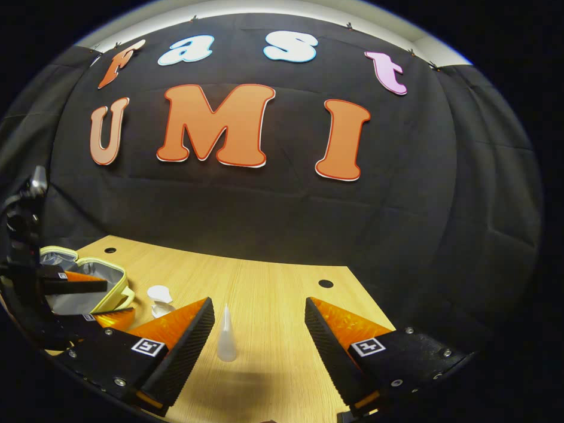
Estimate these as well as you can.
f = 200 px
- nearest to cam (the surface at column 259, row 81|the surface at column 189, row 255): The surface at column 259, row 81.
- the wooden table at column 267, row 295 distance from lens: 49.4 centimeters.
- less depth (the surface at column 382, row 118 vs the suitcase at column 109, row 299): The suitcase at column 109, row 299.
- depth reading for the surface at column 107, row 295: 23.5 centimeters.
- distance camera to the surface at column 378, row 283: 75.8 centimeters.
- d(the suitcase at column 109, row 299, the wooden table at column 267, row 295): 41.6 centimeters.
